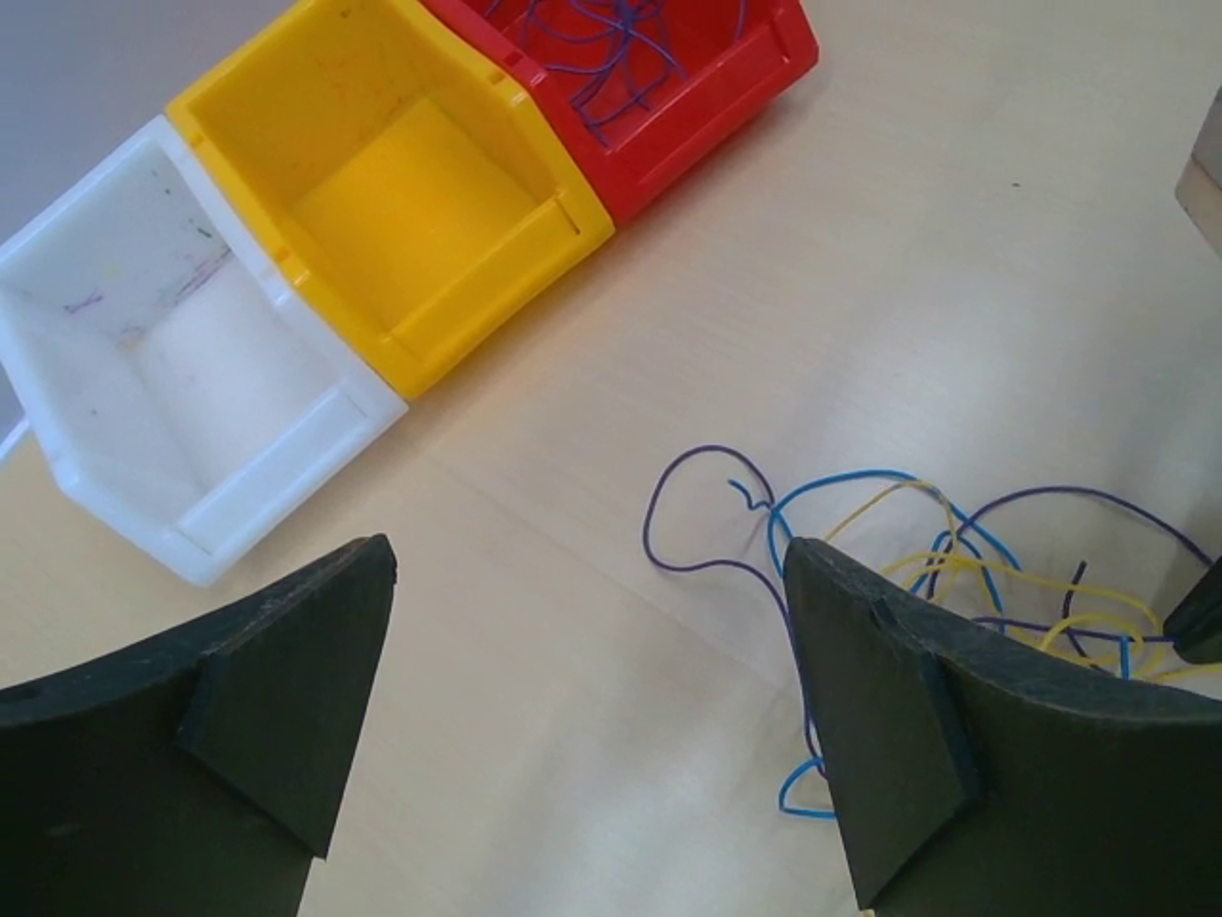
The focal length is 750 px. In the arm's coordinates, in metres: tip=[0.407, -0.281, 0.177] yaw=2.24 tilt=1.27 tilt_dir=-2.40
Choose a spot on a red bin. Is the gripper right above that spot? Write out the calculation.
Red bin: pixel (642, 85)
Where the gripper would land: (706, 652)
Gap right in the picture: about -0.014 m
Gap up in the picture: about 0.279 m
Picture right, in the arm's axes = (cos(yaw), sin(yaw)) = (cos(2.24), sin(2.24)) = (-0.620, 0.784)
Picture up, in the arm's axes = (-sin(yaw), cos(yaw)) = (-0.784, -0.620)
Move = gap right * picture right + gap up * picture up = -0.014 * (-0.620, 0.784) + 0.279 * (-0.784, -0.620) = (-0.210, -0.184) m
Goal = tip + move = (0.407, -0.281) + (-0.210, -0.184) = (0.197, -0.465) m
Length of the move = sqrt((-0.210)^2 + (-0.184)^2) = 0.279 m
Lined up (within 0.02 m)? 0.279 >= 0.02, so no
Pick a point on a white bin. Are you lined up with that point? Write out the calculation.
White bin: pixel (193, 400)
Where the gripper would land: (706, 652)
Gap right in the picture: about -0.260 m
Gap up in the picture: about 0.138 m
Picture right, in the arm's axes = (cos(yaw), sin(yaw)) = (cos(2.24), sin(2.24)) = (-0.620, 0.784)
Picture up, in the arm's axes = (-sin(yaw), cos(yaw)) = (-0.784, -0.620)
Move = gap right * picture right + gap up * picture up = -0.260 * (-0.620, 0.784) + 0.138 * (-0.784, -0.620) = (0.053, -0.289) m
Goal = tip + move = (0.407, -0.281) + (0.053, -0.289) = (0.460, -0.570) m
Length of the move = sqrt(0.053^2 + (-0.289)^2) = 0.294 m
Lined up (within 0.02 m)? 0.294 >= 0.02, so no
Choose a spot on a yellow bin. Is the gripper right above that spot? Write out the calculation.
Yellow bin: pixel (401, 176)
Where the gripper would land: (706, 652)
Gap right in the picture: about -0.147 m
Gap up in the picture: about 0.254 m
Picture right, in the arm's axes = (cos(yaw), sin(yaw)) = (cos(2.24), sin(2.24)) = (-0.620, 0.784)
Picture up, in the arm's axes = (-sin(yaw), cos(yaw)) = (-0.784, -0.620)
Move = gap right * picture right + gap up * picture up = -0.147 * (-0.620, 0.784) + 0.254 * (-0.784, -0.620) = (-0.108, -0.273) m
Goal = tip + move = (0.407, -0.281) + (-0.108, -0.273) = (0.299, -0.554) m
Length of the move = sqrt((-0.108)^2 + (-0.273)^2) = 0.294 m
Lined up (within 0.02 m)? 0.294 >= 0.02, so no
